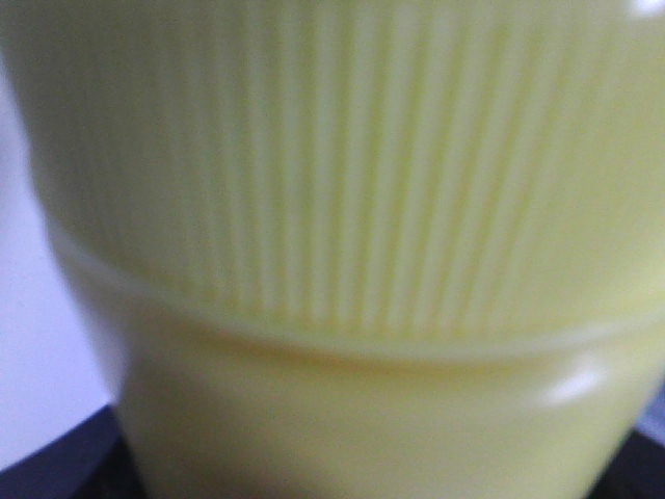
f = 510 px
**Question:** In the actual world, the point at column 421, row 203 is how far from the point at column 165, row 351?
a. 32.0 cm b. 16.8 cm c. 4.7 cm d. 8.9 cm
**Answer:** c.

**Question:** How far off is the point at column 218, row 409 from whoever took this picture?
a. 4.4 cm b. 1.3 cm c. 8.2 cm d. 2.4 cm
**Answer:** c.

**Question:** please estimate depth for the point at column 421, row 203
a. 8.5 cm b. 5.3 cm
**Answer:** a.

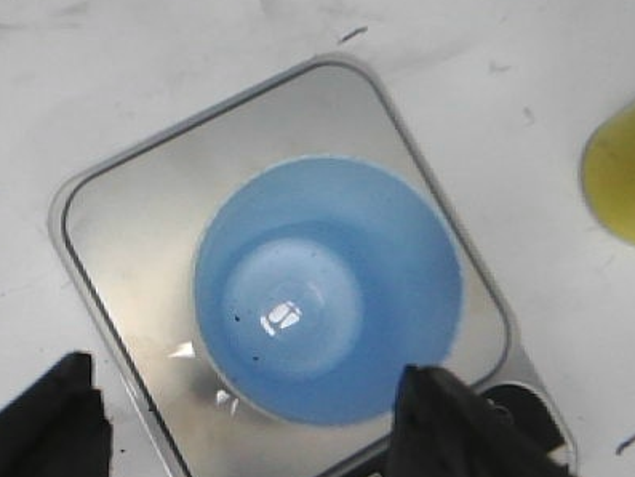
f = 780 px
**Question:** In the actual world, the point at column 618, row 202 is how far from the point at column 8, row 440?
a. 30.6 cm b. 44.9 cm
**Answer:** a.

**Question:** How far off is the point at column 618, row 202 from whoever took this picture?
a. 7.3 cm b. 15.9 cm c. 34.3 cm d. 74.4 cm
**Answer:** c.

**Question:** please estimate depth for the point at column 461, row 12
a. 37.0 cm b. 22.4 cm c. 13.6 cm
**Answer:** a.

